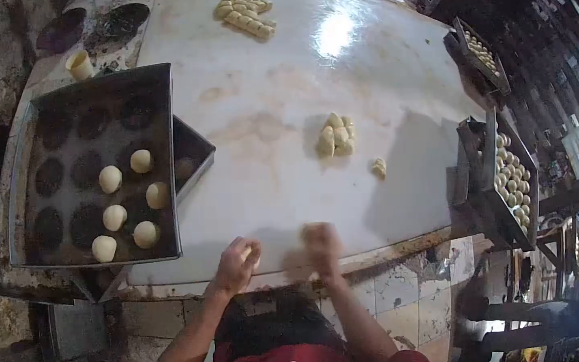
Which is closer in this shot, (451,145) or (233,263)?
(233,263)

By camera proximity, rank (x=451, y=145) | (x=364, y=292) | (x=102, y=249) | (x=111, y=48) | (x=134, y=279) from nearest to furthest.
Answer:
1. (x=102, y=249)
2. (x=134, y=279)
3. (x=111, y=48)
4. (x=451, y=145)
5. (x=364, y=292)

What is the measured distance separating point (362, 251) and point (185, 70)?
67.4 cm

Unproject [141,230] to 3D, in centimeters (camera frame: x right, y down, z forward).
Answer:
(-25.7, 8.7, 37.5)

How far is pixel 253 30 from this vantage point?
692mm

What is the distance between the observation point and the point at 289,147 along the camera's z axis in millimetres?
613

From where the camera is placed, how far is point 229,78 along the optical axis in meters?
0.63

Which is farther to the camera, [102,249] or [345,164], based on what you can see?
[345,164]

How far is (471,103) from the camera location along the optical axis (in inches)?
36.42

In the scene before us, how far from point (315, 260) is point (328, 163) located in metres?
0.25

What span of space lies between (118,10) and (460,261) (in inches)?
109.13

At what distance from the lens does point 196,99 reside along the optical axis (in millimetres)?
588

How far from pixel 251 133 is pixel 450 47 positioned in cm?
127.7

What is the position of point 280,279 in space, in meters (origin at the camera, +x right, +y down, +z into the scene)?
(-0.018, 0.210, 0.506)

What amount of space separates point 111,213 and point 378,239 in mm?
597

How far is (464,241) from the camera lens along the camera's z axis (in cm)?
186.2

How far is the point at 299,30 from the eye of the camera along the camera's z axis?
2.456ft

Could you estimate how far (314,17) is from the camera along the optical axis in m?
0.80

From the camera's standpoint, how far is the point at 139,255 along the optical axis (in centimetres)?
37.2

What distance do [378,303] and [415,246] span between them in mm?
1088

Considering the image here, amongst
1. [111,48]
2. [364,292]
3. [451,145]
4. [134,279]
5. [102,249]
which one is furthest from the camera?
[364,292]

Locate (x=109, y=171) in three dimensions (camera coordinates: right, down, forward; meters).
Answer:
(-0.344, -0.019, 0.389)
